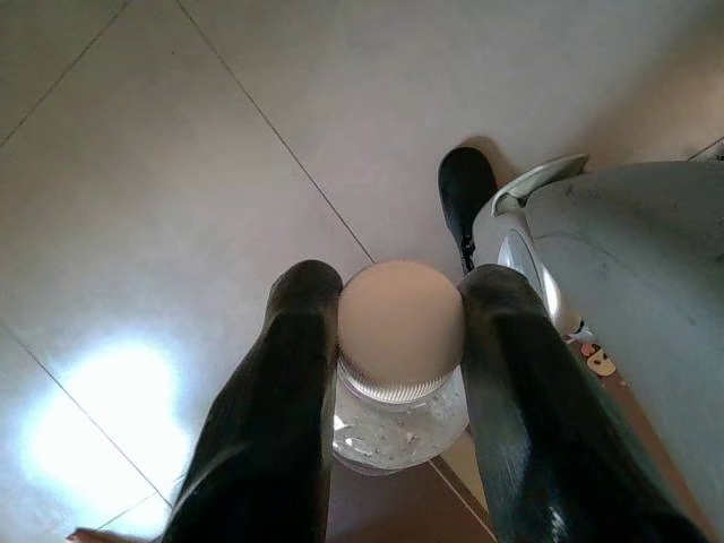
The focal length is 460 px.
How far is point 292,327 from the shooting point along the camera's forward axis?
0.074 m

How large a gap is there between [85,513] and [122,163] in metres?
0.613

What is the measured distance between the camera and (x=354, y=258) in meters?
0.620

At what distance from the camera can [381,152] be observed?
61.2 cm

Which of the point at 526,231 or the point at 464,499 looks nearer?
the point at 526,231

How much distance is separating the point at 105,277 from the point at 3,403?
1.021 feet

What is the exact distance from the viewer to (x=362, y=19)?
56.1 cm

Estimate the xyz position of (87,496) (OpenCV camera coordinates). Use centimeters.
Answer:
(-47.7, 38.7, 78.3)

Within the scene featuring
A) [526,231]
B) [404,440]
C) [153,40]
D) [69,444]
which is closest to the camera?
[404,440]

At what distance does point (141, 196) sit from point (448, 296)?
638 mm

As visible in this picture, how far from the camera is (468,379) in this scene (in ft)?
0.298

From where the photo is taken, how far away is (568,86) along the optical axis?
0.572m

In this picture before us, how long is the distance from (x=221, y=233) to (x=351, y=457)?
0.571 m

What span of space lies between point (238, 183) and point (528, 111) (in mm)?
389

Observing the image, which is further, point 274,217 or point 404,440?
point 274,217

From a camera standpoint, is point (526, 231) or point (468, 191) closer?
point (526, 231)

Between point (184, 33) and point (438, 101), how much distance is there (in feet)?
1.073

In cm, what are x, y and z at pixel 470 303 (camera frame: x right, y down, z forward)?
(2.0, 0.7, 9.1)

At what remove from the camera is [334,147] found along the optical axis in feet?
2.020

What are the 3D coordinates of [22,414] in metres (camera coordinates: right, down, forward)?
(-0.568, 0.240, 0.756)

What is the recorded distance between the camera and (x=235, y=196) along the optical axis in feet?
2.050

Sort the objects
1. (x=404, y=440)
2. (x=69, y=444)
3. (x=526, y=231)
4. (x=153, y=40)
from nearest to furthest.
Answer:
(x=404, y=440) → (x=526, y=231) → (x=153, y=40) → (x=69, y=444)

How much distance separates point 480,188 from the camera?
1.912 feet
